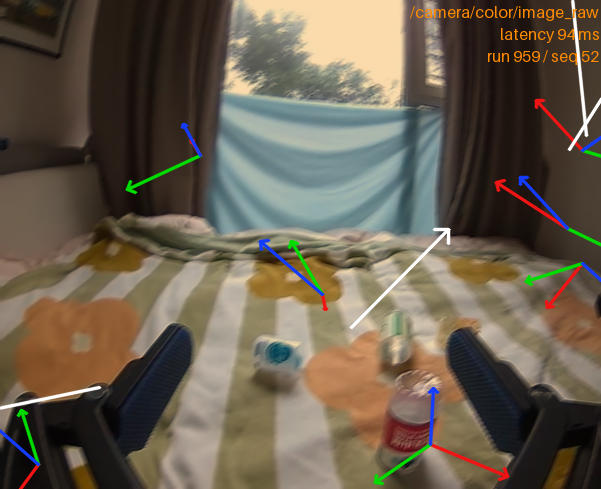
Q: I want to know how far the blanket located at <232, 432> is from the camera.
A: ~33.4 cm
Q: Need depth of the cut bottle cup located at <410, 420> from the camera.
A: ~26.0 cm
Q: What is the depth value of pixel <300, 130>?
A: ~126.1 cm
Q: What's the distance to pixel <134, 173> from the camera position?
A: ~109.5 cm
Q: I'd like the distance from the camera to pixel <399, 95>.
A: ~127.5 cm
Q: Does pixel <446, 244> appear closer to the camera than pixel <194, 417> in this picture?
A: no
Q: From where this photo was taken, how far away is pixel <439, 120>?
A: ~125.3 cm
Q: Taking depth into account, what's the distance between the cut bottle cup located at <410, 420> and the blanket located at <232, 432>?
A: ~22.3 cm
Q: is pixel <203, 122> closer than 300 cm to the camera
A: yes
